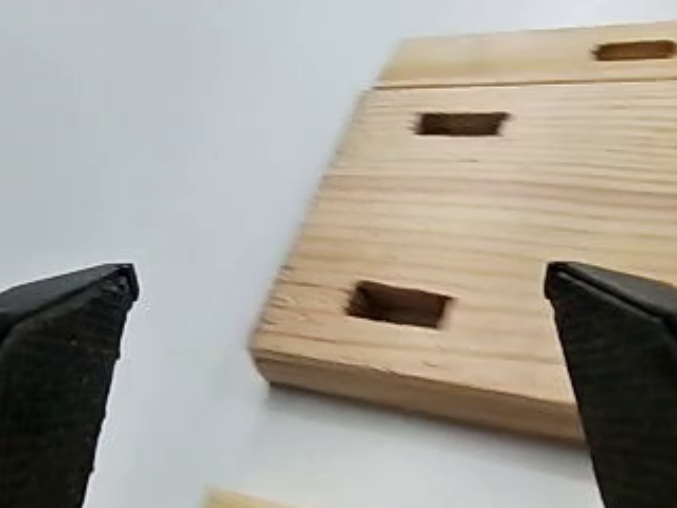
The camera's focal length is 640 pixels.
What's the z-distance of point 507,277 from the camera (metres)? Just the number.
0.209

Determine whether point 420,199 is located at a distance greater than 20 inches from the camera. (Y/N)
N

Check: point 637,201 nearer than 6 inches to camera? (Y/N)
N

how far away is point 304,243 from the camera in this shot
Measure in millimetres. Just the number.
243

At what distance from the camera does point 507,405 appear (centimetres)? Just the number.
19.0

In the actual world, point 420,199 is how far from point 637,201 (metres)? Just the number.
0.073

